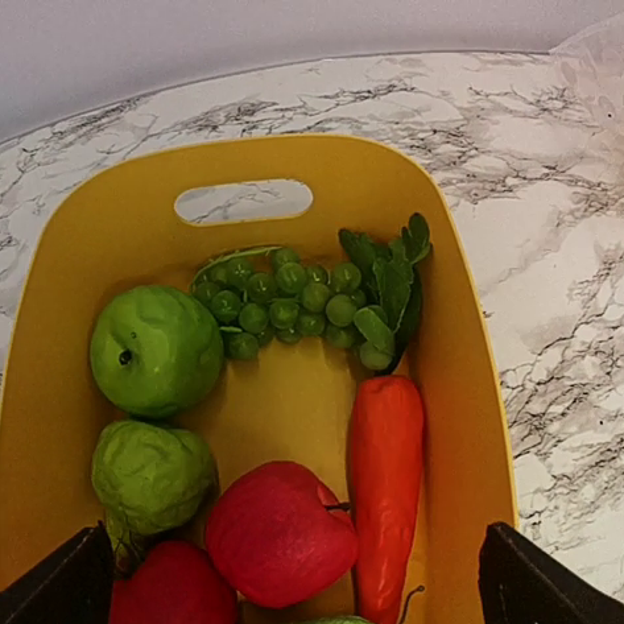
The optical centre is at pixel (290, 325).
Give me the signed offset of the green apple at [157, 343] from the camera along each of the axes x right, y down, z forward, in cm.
(-6.8, 0.9, 22.1)
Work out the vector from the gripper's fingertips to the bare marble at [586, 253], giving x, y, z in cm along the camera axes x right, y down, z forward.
(24.5, -11.2, 21.9)
